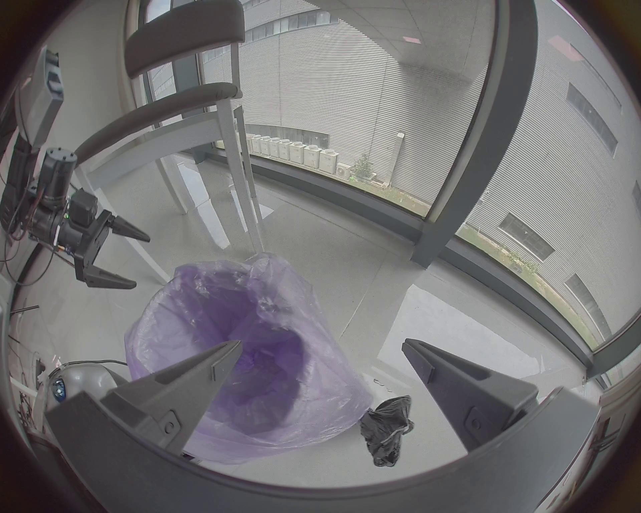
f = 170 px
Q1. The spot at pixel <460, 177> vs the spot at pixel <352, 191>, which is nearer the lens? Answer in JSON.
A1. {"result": "spot at pixel <460, 177>"}

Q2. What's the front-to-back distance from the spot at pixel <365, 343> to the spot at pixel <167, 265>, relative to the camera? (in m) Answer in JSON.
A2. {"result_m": 0.096}

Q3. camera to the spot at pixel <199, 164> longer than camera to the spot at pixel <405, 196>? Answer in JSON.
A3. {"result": true}

